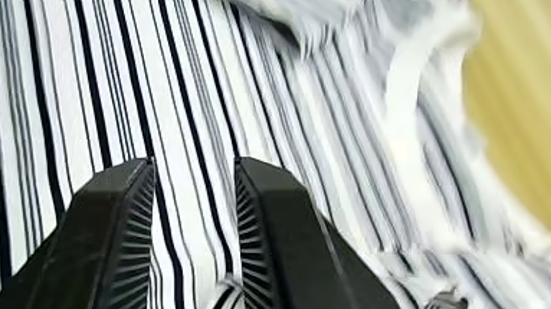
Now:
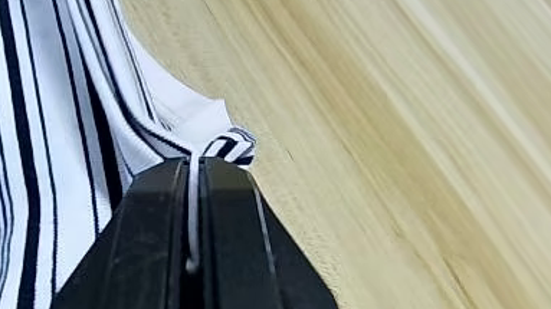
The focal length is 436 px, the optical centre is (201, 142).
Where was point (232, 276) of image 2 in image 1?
on the gripper
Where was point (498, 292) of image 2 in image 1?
out of view
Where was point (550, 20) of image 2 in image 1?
out of view
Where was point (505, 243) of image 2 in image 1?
out of view
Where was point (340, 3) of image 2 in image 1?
out of view
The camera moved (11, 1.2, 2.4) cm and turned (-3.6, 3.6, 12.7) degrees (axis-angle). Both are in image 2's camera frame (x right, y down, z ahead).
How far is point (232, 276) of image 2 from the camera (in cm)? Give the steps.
In image 1: it moves with the camera, so can't triangulate
Depth by eye ≈ 6.2 cm
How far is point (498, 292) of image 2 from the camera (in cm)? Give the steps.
In image 1: out of view, so can't triangulate
Depth by eye ≈ 19.5 cm
